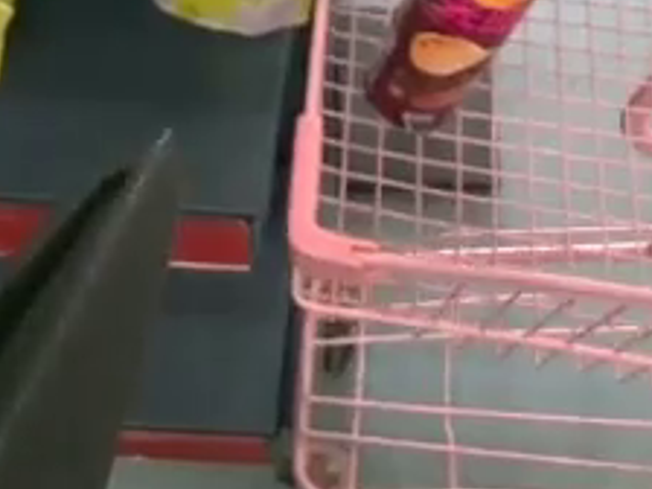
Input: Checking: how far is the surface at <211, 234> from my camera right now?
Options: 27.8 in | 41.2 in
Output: 27.8 in
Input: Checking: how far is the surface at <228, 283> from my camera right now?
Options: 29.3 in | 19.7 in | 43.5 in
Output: 43.5 in
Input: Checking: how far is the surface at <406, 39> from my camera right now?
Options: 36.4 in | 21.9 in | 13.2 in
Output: 21.9 in
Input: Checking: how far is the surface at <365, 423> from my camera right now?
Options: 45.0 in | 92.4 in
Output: 45.0 in
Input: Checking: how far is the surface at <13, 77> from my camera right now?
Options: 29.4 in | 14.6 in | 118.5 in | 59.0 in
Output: 29.4 in
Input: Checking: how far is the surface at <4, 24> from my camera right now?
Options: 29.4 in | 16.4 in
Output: 29.4 in
